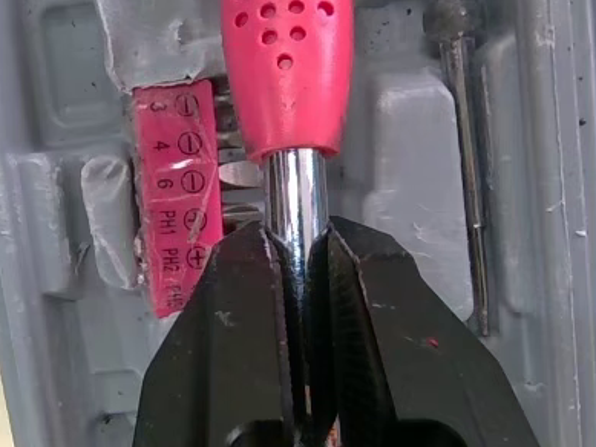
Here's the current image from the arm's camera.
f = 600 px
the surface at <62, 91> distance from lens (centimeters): 12.2
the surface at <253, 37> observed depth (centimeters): 9.5
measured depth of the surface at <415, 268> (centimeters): 7.8
